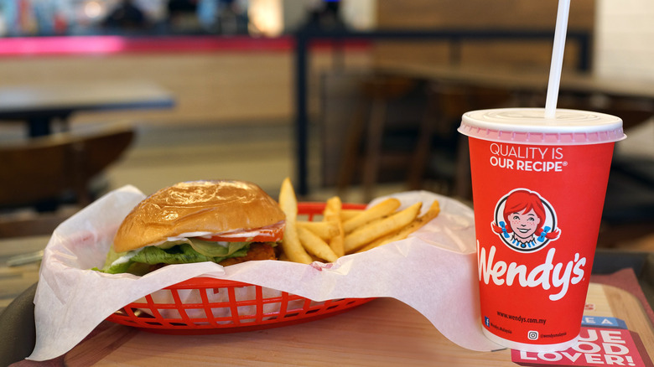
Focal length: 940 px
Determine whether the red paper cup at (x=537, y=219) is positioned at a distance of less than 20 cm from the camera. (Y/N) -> N
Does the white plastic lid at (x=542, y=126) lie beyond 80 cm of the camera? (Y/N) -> N
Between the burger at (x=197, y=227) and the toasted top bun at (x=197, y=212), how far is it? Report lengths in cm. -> approximately 1.2 cm
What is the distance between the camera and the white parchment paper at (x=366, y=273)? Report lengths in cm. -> approximately 56.3 cm
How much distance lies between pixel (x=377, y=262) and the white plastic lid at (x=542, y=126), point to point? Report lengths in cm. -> approximately 12.9 cm
